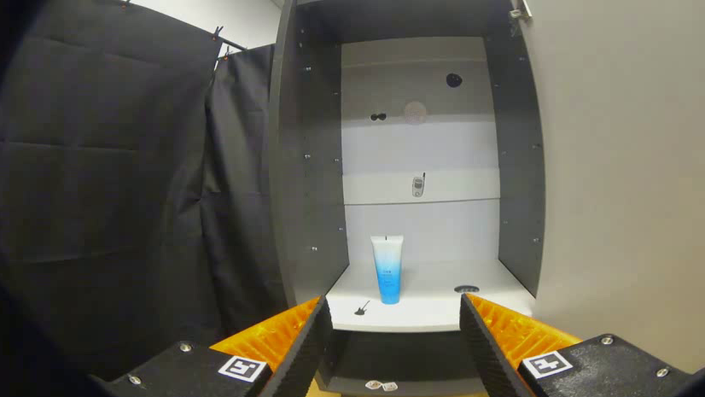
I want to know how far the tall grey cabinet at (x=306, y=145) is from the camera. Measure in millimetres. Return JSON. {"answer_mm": 432}
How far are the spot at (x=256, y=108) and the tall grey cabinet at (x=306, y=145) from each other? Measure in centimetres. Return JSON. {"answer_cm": 74.7}
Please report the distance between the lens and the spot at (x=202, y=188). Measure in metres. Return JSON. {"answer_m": 0.972}
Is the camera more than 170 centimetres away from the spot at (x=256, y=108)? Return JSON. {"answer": false}
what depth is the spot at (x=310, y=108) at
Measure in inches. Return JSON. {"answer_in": 17.3}
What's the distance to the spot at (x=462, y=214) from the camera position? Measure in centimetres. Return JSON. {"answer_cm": 57.7}
